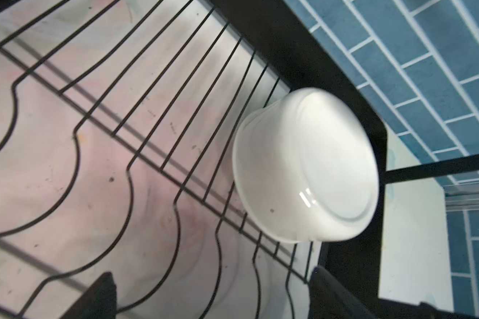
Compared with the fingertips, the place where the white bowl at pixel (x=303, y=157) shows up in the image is higher.
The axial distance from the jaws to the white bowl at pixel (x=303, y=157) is 72 mm.
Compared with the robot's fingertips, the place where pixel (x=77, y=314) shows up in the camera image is lower.
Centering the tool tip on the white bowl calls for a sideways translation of 60 mm to the right.
